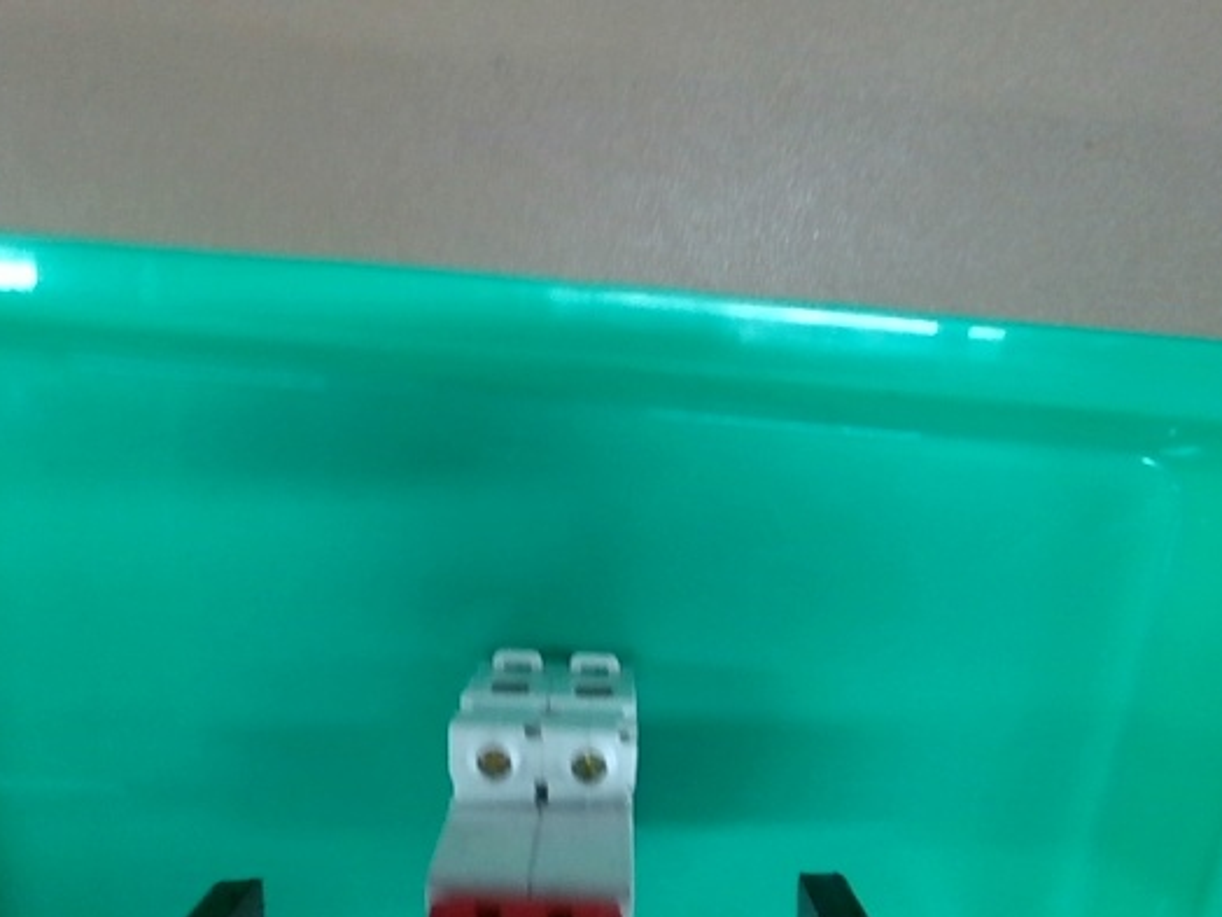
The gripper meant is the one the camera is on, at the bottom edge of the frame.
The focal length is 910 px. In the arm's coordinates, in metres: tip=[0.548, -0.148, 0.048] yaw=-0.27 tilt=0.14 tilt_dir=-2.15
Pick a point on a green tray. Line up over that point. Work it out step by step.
Green tray: pixel (966, 596)
Spot straight below the gripper: (531, 892)
Offset right in the picture ~ 0.094 m
Offset up in the picture ~ 0.040 m
Picture right, in the arm's axes = (cos(yaw), sin(yaw)) = (cos(-0.27), sin(-0.27)) = (0.964, -0.267)
Picture up, in the arm's axes = (-sin(yaw), cos(yaw)) = (0.267, 0.964)
Move = offset right * picture right + offset up * picture up = 0.094 * (0.964, -0.267) + 0.040 * (0.267, 0.964) = (0.101, 0.013) m
Target = tip + move = (0.548, -0.148) + (0.101, 0.013) = (0.649, -0.135) m
Length of the move = sqrt(0.101**2 + 0.013**2) = 0.102 m
Lined up before moving (within 0.02 m)? 0.102 >= 0.02, so no
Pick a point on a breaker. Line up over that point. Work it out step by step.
Breaker: pixel (530, 869)
Spot straight below the gripper: (531, 892)
Offset right in the picture ~ 0.000 m
Offset up in the picture ~ 0.006 m
Picture right, in the arm's axes = (cos(yaw), sin(yaw)) = (cos(-0.27), sin(-0.27)) = (0.964, -0.267)
Picture up, in the arm's axes = (-sin(yaw), cos(yaw)) = (0.267, 0.964)
Move = offset right * picture right + offset up * picture up = 0.000 * (0.964, -0.267) + 0.006 * (0.267, 0.964) = (0.002, 0.006) m
Target = tip + move = (0.548, -0.148) + (0.002, 0.006) = (0.550, -0.142) m
Length of the move = sqrt(0.002**2 + 0.006**2) = 0.006 m
Lined up before moving (within 0.02 m)? 0.006 < 0.02, so yes
